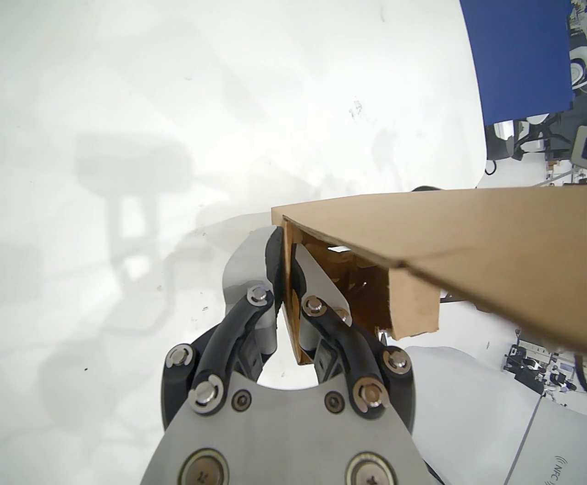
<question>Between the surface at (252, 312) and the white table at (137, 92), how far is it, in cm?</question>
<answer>The direct distance between the white table at (137, 92) and the surface at (252, 312) works out to 16.8 cm.</answer>
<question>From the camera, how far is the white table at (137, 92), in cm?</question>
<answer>The white table at (137, 92) has a depth from the camera of 14.2 cm.</answer>
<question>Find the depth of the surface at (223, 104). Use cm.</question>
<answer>The range from the camera to the surface at (223, 104) is 17.3 cm.</answer>
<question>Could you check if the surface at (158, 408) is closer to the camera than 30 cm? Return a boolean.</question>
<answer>True</answer>
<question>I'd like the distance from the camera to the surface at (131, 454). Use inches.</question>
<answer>Seen from the camera, the surface at (131, 454) lies at a depth of 6.6 in.</answer>
